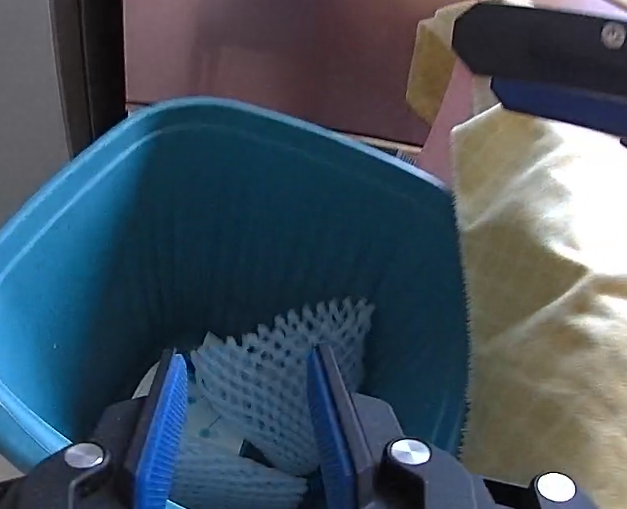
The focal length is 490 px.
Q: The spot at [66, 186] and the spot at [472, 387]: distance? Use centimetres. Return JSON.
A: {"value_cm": 17.7}
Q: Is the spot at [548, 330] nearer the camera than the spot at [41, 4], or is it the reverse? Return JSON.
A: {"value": "spot at [548, 330]"}
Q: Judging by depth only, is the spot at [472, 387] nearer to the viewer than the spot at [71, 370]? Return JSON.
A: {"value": true}
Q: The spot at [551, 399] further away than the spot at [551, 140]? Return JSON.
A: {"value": false}
